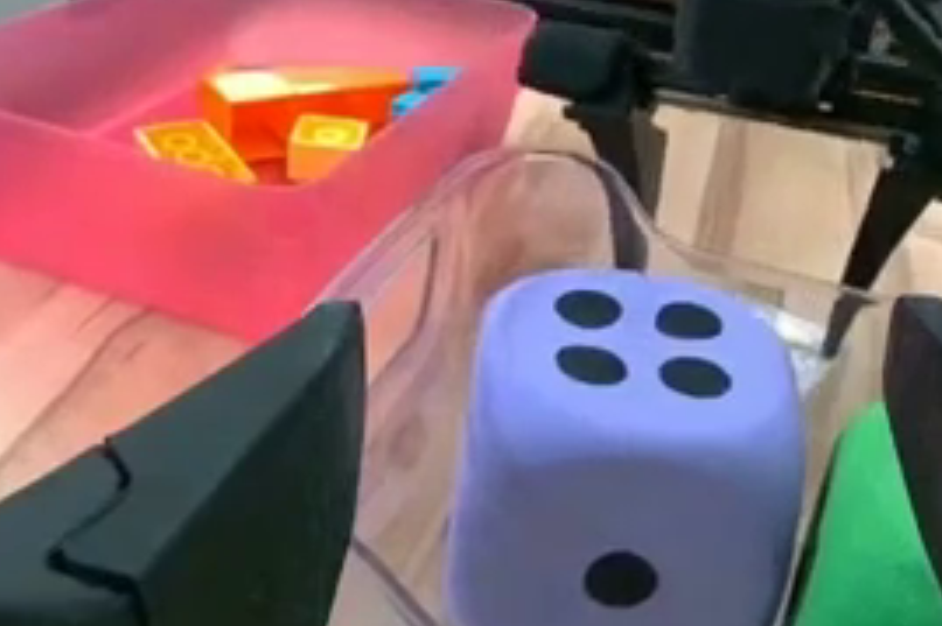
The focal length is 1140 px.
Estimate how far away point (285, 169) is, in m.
0.525
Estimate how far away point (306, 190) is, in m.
0.377
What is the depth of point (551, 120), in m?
0.638
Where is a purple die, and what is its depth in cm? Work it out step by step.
Pixel: (625, 477)
Edge pixels: (463, 457), (801, 515)
Apparent size = sqrt((801 - 463)^2 + (515 - 457)^2) = 343 px
Actual size ≈ 8.1 cm
Depth = focal length * actual size / apparent size = 1140 * 8.1 / 343 = 26.9 cm
